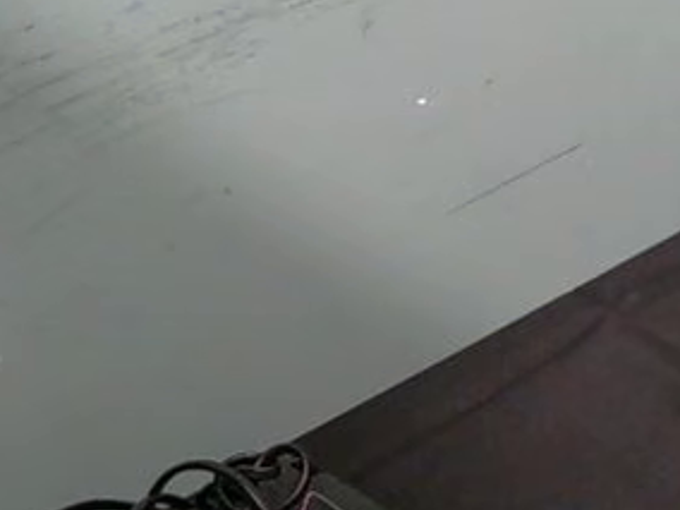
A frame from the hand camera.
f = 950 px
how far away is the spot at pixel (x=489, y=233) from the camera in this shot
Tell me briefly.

75 cm.

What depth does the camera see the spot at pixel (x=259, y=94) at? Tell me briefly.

Approximately 67 cm.

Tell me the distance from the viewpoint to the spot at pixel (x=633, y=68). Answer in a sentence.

The camera is 73 cm from the spot at pixel (x=633, y=68).

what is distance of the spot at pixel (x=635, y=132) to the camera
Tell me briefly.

About 75 cm from the camera.

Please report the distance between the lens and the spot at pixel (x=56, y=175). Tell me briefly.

About 66 cm from the camera.

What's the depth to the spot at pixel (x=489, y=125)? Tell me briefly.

Depth: 72 cm.

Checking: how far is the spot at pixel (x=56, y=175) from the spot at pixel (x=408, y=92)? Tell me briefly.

Roughly 25 cm in a straight line.

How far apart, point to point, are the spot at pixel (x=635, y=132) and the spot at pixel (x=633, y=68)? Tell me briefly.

5 cm

